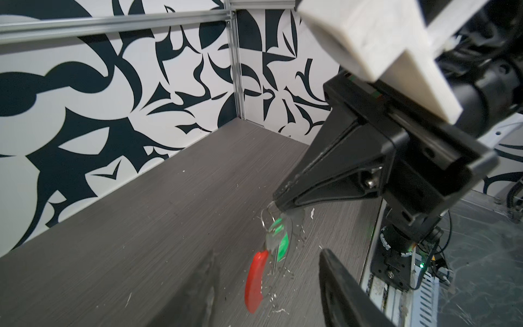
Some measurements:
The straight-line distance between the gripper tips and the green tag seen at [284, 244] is 0.064m.
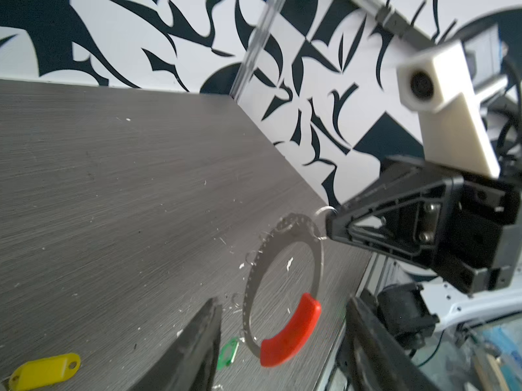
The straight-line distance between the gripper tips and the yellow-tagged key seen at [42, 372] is 0.286m.
